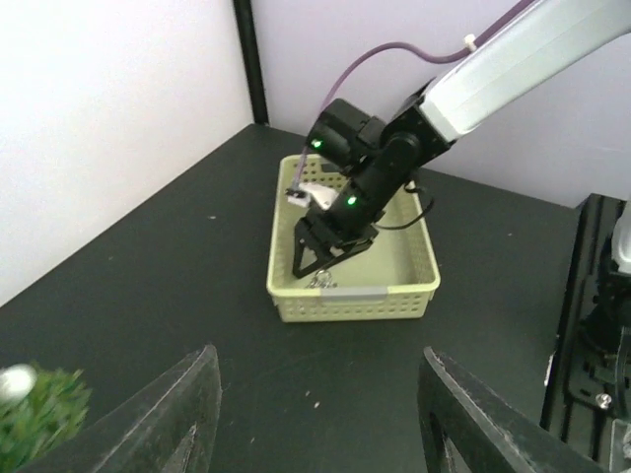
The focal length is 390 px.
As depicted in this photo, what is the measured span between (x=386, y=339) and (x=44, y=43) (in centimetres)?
61.4

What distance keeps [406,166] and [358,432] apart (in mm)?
294

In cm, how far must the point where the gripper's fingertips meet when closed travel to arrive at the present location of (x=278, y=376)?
40.6

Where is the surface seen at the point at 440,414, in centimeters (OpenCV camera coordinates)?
(2.5, 3.5, 7.8)

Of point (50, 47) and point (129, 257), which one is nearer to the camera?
point (50, 47)

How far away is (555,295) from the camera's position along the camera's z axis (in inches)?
21.28

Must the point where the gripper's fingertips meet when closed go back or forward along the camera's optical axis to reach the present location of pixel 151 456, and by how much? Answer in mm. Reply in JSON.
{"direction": "back", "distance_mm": 36}

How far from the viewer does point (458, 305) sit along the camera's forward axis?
536 millimetres

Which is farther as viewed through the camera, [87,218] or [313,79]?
[313,79]

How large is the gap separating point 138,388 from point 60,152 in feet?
1.260

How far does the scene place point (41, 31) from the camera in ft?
1.704

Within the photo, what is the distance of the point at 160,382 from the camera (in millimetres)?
73

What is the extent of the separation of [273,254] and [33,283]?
408mm

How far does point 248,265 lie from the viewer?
1.994 feet

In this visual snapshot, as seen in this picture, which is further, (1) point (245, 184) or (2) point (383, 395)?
(1) point (245, 184)

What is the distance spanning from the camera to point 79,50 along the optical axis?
0.568 m

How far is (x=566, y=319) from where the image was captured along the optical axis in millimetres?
504

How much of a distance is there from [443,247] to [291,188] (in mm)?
264

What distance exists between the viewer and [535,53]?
296 millimetres

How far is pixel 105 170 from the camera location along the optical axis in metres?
0.669

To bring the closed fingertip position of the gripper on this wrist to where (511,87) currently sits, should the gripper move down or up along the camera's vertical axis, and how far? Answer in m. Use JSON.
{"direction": "up", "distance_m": 0.160}

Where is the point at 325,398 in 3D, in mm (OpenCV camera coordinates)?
(11, 187, 454)

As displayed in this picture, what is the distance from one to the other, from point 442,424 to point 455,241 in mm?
582

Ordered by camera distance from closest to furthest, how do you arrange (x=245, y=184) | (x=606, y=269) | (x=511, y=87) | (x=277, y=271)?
1. (x=511, y=87)
2. (x=606, y=269)
3. (x=277, y=271)
4. (x=245, y=184)

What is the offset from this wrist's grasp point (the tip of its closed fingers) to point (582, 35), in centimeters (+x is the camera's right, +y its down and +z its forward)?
(19.1, -18.0, 18.0)

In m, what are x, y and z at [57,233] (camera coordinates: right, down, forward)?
(-0.427, -0.010, 0.632)

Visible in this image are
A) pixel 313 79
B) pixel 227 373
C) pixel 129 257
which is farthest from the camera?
pixel 313 79
